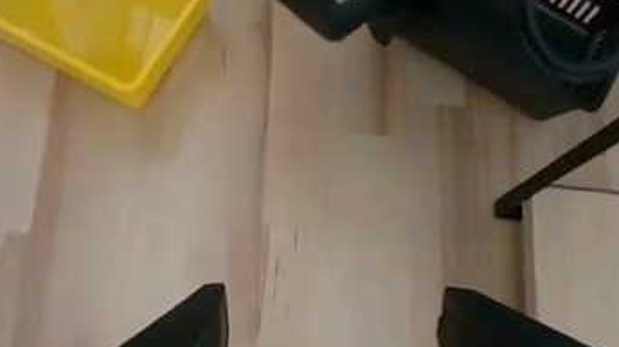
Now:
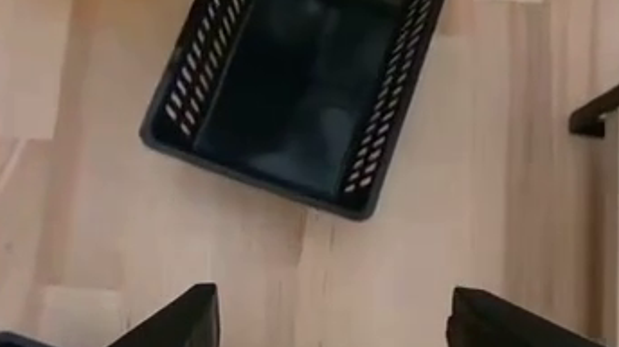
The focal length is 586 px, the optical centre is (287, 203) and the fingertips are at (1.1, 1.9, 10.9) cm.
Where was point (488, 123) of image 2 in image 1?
[422, 209]
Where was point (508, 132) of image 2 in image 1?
[440, 217]
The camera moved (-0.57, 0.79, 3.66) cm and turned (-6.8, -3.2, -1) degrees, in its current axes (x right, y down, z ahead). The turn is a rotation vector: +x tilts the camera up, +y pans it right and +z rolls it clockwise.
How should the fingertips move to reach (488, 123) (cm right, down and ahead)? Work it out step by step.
In image 1: (422, 209)
Lens distortion: small
Without the rotation = (422, 209) rotated by (6.8, 3.2, 1) degrees = (458, 141)
Shift in x = 458 - 488 = -30 px
Pixels from centre = 458 - 287 = 171 px
Depth = (focal length * move right - pixels from centre * move ahead) / shift = (586 * (-0.57) - 171 * 3.66) / (-30) = (-334.02 - 625.86) / (-30) = -959.88 / (-30) = 32.0 cm
Right of the camera = (x - centre x) * depth / focal length = (488 - 287) * 32.0 / 586 = 11.0 cm
Down from the camera = (y - centre y) * depth / focal length = (123 - 203) * 32.0 / 586 = -4.4 cm
From the fingertips = (right, down, depth) - fingertips = (11.0, -4.4, 32.0) - (1.1, 1.9, 10.9) = (9.9, -6.3, 21.1) cm
Between the fingers? no
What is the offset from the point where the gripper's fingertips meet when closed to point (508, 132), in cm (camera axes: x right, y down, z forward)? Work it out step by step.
In image 1: (440, 217)
Lens distortion: small
Without the rotation = (440, 217) rotated by (6.8, 3.2, 1) degrees = (477, 150)
Shift in x = 477 - 508 = -31 px
Pixels from centre = 477 - 287 = 190 px
Depth = (focal length * move right - pixels from centre * move ahead) / shift = (586 * (-0.57) - 190 * 3.66) / (-31) = (-334.02 - 695.4) / (-31) = -1029.42 / (-31) = 33.2 cm
Right of the camera = (x - centre x) * depth / focal length = (508 - 287) * 33.2 / 586 = 12.5 cm
Down from the camera = (y - centre y) * depth / focal length = (132 - 203) * 33.2 / 586 = -4.0 cm
From the fingertips = (right, down, depth) - fingertips = (12.5, -4.0, 33.2) - (1.1, 1.9, 10.9) = (11.4, -5.9, 22.3) cm
Between the fingers? no
